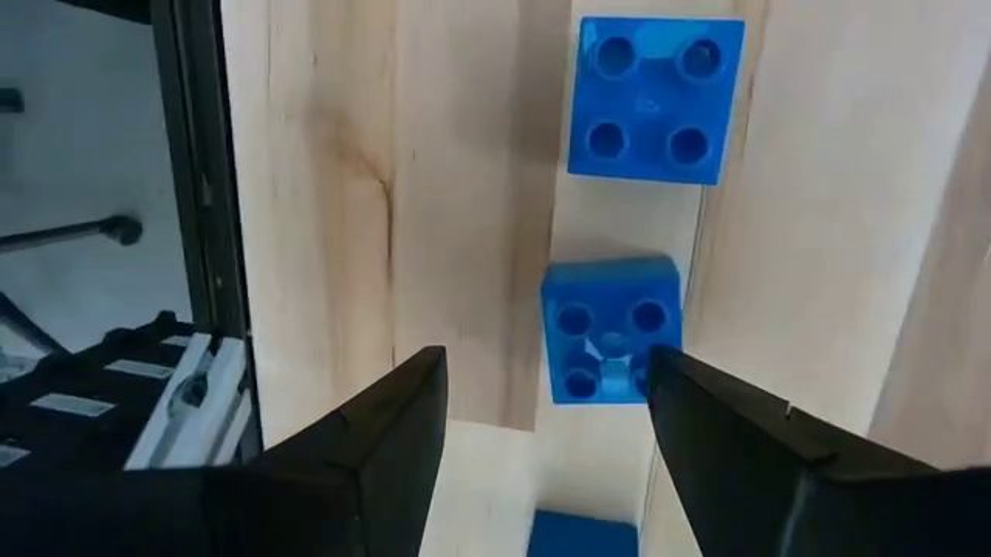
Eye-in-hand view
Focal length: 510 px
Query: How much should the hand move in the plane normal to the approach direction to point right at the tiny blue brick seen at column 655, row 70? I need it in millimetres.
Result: Shift 18 mm to the right and 60 mm up.
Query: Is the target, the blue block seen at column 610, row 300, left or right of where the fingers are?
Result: Right, no doubt.
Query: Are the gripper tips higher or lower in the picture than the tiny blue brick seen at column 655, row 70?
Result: The gripper tips are lower in the picture.
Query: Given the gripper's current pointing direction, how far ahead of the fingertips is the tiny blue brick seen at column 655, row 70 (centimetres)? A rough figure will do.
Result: Approximately 1 cm.
